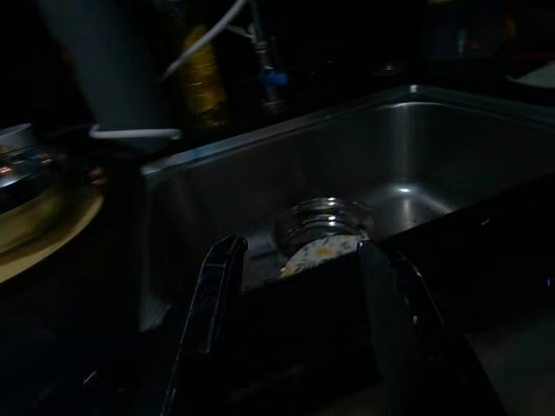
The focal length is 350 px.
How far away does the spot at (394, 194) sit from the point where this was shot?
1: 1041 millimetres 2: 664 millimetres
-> 2
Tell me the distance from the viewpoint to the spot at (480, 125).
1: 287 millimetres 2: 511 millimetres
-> 2
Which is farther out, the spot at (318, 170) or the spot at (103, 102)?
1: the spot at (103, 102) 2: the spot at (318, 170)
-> 2
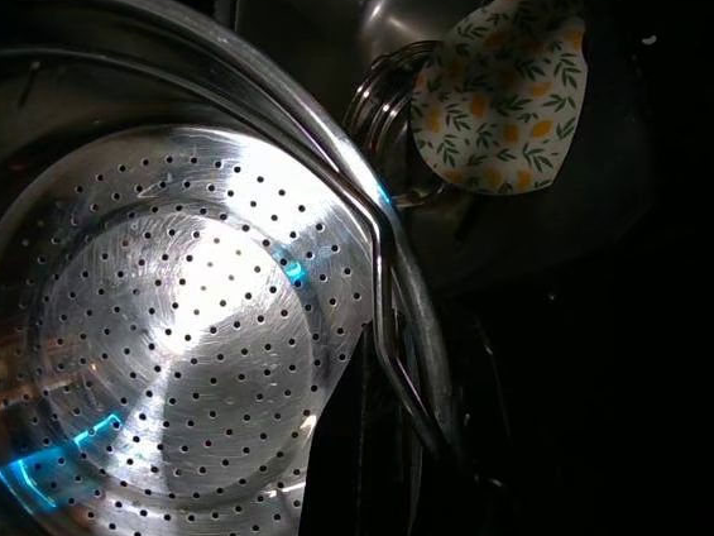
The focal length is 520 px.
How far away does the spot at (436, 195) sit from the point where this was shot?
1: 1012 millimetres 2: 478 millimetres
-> 2
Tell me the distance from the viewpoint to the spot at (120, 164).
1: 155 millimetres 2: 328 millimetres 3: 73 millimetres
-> 1
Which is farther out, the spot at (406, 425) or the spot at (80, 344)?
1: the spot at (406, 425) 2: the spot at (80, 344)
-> 2
